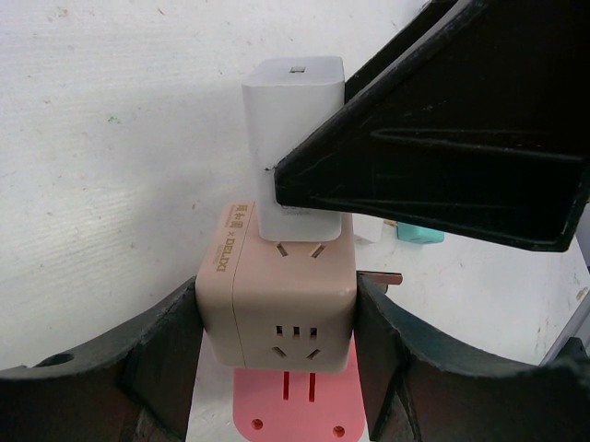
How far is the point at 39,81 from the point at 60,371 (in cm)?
18.9

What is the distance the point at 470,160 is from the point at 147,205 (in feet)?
0.587

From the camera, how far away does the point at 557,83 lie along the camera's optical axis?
3.04 inches

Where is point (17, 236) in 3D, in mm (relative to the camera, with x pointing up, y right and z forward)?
(-6, -139, 174)

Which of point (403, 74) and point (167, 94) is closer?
point (403, 74)

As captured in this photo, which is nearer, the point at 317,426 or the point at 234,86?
the point at 317,426

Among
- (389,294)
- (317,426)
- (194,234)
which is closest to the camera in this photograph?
(317,426)

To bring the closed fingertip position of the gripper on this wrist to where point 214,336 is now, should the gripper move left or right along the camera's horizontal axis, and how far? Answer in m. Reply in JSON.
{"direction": "left", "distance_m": 0.024}

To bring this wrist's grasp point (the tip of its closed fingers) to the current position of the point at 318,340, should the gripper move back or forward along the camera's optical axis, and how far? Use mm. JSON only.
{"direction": "back", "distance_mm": 18}

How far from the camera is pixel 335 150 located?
0.327ft

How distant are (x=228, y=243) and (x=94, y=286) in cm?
10.0

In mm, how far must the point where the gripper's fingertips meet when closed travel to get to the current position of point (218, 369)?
103

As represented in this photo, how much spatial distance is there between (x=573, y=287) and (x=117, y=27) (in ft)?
2.047

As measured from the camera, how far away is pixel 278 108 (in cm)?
10.1

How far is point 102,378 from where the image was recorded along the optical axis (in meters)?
0.066

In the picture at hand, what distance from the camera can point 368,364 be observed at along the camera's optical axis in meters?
0.115

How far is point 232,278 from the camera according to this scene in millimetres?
123

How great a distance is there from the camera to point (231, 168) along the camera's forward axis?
9.59 inches

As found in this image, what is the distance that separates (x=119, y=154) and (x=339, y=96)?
0.156 m

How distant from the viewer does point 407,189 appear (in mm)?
99

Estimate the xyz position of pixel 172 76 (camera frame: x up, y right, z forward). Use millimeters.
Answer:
(95, -83, 231)

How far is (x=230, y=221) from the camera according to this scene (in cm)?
14.8

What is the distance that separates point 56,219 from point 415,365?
0.189 m

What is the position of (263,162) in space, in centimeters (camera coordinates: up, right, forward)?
(1.9, -1.2, 11.1)

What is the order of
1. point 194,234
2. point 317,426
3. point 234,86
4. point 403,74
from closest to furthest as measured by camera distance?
1. point 403,74
2. point 317,426
3. point 194,234
4. point 234,86

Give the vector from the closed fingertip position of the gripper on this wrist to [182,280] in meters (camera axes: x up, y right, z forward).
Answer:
(-0.009, -0.062, 0.066)

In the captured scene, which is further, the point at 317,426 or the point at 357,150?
the point at 317,426
